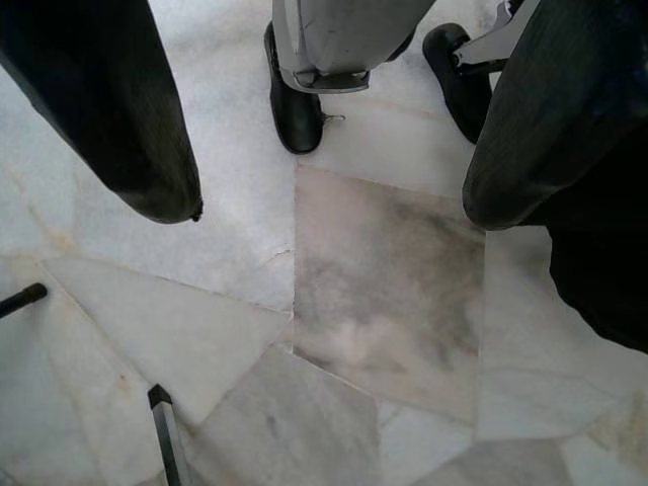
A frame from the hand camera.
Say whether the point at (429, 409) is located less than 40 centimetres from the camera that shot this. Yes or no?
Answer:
no
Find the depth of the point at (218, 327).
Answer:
60.7 centimetres
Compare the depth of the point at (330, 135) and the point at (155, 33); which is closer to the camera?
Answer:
the point at (155, 33)
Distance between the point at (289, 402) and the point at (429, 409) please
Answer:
22.6 centimetres
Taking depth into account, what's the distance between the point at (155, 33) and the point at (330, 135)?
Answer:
54.1 centimetres
